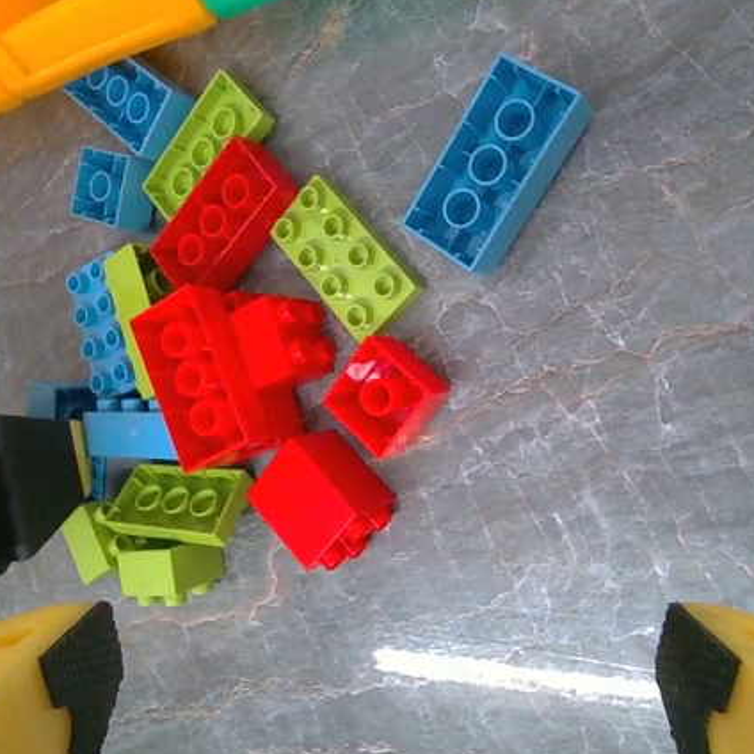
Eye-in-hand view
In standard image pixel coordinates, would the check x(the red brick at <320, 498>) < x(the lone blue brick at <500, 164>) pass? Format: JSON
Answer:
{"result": "yes"}
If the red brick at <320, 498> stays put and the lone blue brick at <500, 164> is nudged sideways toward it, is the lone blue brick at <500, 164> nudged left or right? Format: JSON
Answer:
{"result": "left"}
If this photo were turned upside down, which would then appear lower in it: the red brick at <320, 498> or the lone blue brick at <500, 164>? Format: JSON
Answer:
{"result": "the lone blue brick"}
